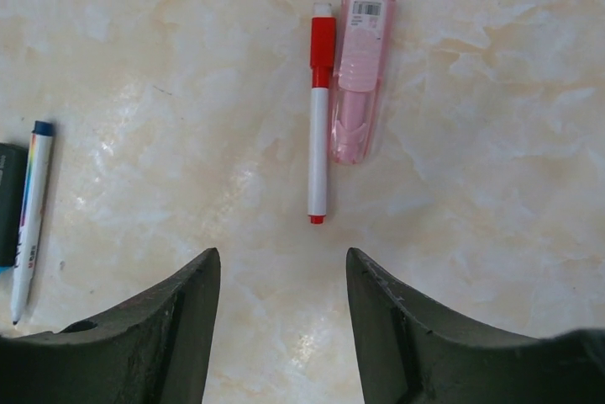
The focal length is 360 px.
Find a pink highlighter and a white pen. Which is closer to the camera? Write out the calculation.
Pink highlighter: at (359, 69), depth: about 18.0 cm
White pen: at (42, 136), depth: about 21.2 cm
Depths: 18.0 < 21.2
Closer to the camera: pink highlighter
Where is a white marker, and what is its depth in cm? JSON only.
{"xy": [323, 21], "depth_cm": 17.8}
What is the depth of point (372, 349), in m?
0.103
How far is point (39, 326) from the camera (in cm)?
23.8
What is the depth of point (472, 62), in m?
0.185
